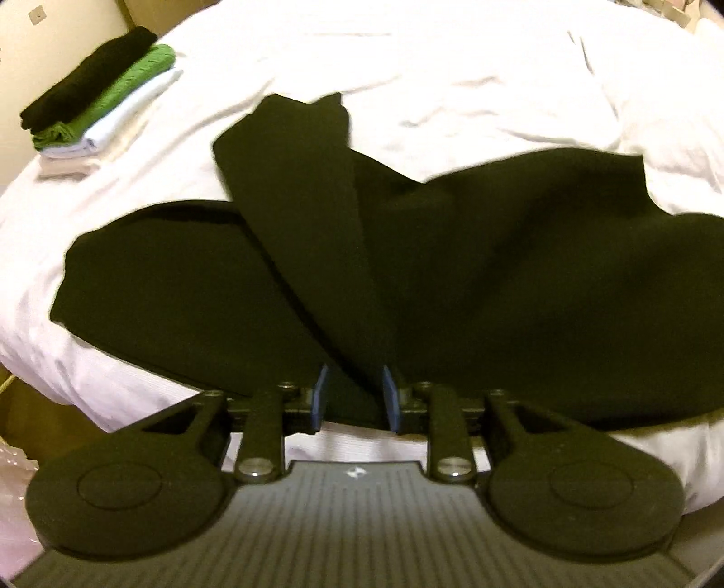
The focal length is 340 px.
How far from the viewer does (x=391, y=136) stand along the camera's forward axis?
13.39 inches

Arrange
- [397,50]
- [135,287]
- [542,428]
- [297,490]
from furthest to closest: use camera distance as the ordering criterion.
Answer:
[397,50] → [135,287] → [542,428] → [297,490]

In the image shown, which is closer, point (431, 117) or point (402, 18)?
point (431, 117)

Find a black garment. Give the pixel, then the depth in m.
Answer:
(498, 272), 0.196 m

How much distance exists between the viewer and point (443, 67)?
404mm

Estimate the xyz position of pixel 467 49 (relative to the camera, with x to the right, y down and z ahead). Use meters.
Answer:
(0.177, -0.412, 0.425)

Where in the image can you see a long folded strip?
(308,217)

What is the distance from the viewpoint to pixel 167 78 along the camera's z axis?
458mm

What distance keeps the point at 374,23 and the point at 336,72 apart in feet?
0.73

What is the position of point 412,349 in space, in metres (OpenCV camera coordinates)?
(0.030, 0.030, 0.190)

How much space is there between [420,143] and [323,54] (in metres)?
0.29

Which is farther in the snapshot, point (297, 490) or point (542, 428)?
point (542, 428)

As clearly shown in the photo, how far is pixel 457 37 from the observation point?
44.8 centimetres

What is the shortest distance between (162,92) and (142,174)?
0.26 metres

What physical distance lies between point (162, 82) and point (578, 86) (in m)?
0.73

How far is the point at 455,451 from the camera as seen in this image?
0.214ft

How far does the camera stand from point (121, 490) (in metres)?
0.04

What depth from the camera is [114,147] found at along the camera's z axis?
38.7 centimetres

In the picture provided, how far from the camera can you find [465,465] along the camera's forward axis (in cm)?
6.0

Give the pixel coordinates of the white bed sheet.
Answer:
[407, 68]
